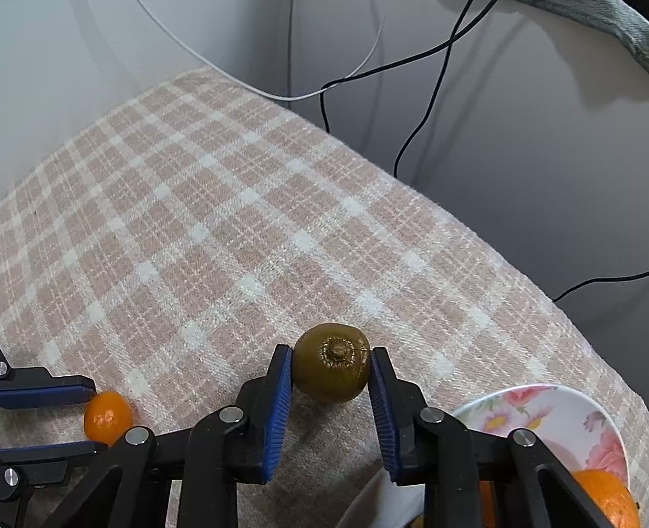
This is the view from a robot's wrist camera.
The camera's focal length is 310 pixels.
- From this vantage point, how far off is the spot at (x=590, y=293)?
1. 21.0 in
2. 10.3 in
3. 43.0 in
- 2
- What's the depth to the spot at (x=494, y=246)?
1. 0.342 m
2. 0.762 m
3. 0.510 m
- 1
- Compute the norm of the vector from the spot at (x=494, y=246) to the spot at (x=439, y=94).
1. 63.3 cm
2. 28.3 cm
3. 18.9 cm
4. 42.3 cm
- 3
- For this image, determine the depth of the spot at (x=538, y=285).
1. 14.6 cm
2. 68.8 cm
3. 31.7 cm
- 3
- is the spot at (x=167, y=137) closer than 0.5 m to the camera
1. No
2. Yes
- 2
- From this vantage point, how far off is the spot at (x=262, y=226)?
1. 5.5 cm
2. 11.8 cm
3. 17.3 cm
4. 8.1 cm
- 3
